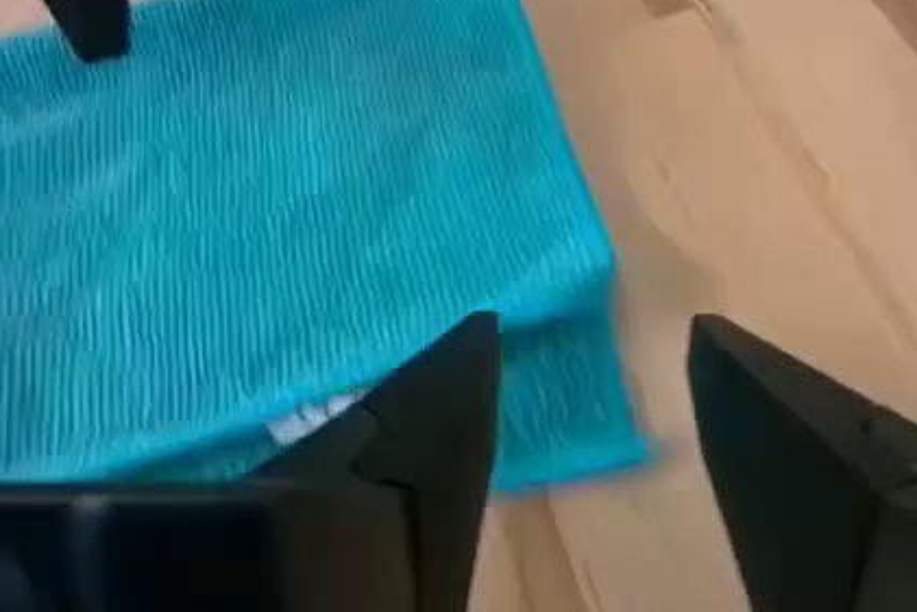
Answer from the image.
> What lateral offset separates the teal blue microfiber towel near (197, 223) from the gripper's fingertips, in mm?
left by 92 mm
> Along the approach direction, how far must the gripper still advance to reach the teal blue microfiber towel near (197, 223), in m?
about 0.059 m
